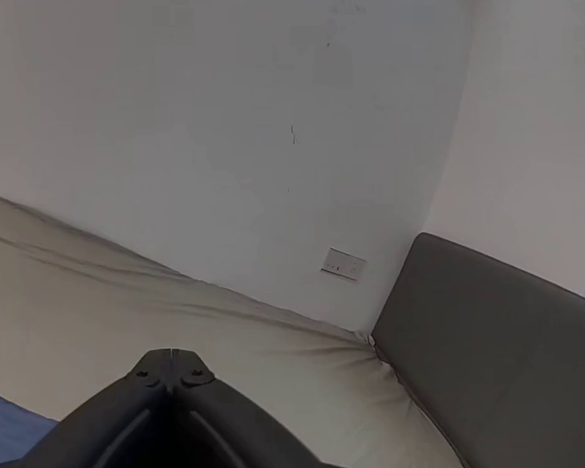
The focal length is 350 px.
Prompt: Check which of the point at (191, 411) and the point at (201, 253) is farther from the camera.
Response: The point at (201, 253).

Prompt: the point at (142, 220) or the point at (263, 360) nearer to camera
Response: The point at (263, 360).

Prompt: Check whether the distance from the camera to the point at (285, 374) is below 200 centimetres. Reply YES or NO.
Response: YES.

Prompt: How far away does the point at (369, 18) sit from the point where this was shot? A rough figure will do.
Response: About 130 centimetres.

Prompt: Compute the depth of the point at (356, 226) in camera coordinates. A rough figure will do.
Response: About 145 centimetres.

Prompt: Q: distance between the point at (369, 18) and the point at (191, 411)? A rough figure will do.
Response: About 158 centimetres.

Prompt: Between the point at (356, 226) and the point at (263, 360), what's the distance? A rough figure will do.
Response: About 71 centimetres.

